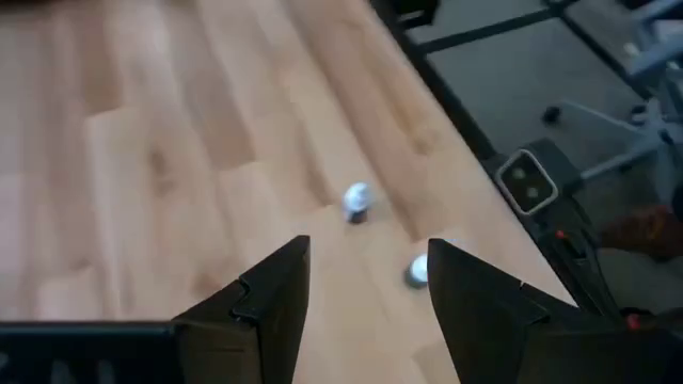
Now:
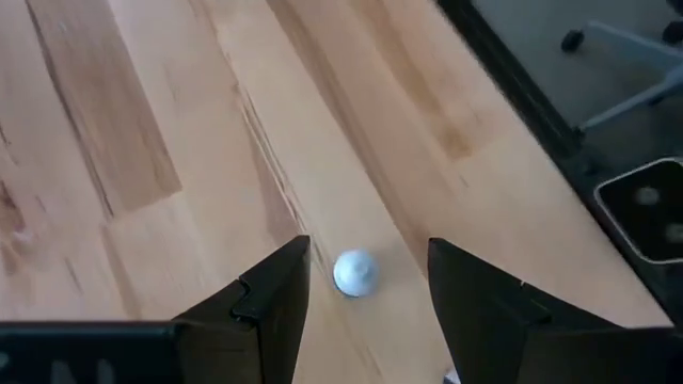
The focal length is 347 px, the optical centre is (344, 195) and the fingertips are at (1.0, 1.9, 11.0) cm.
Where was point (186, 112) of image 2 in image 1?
[262, 117]
